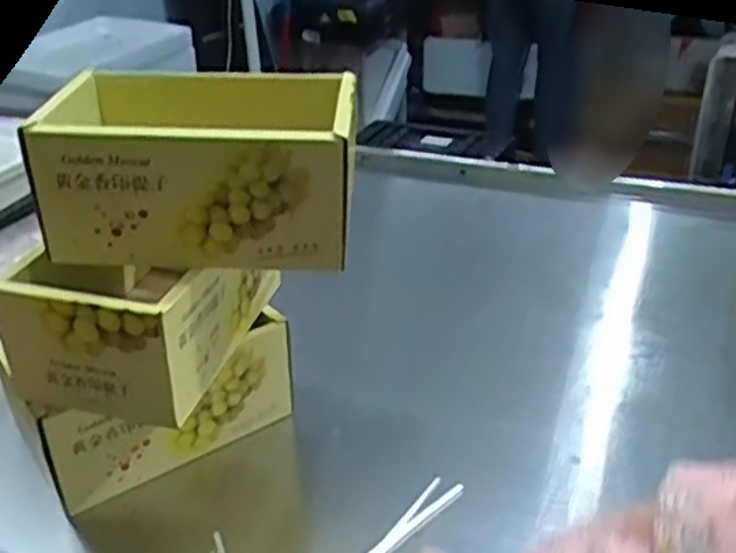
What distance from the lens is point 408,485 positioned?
2.526 feet

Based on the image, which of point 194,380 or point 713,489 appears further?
point 194,380

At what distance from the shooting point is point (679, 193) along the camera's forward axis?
130.0 centimetres

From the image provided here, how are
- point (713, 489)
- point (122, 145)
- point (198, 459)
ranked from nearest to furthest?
point (713, 489), point (122, 145), point (198, 459)

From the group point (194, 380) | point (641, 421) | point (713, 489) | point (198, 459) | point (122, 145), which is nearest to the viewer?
point (713, 489)

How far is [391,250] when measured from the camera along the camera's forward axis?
1.69 meters

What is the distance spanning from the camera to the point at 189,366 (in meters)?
0.61

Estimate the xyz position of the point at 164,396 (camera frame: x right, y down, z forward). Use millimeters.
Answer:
(-152, 90, 594)

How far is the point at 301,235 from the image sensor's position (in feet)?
1.94

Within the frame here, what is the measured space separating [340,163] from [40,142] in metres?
0.21

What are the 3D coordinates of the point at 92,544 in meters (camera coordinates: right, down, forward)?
(-0.229, 0.222, 0.659)

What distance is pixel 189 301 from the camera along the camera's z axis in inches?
23.19

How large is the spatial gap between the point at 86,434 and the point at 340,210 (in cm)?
28.5

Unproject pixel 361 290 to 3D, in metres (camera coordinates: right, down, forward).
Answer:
(-0.016, 0.032, 1.838)

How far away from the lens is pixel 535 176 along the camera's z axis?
1.36m

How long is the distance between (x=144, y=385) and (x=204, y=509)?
18.7 centimetres

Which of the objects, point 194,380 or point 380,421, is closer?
point 194,380

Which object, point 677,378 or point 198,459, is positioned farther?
point 677,378

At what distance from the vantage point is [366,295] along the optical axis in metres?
1.84

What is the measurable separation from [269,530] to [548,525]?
10.83 inches

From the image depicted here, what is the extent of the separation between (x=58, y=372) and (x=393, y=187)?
1018 millimetres

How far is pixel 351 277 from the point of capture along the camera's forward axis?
6.017 ft

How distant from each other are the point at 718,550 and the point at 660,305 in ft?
2.61
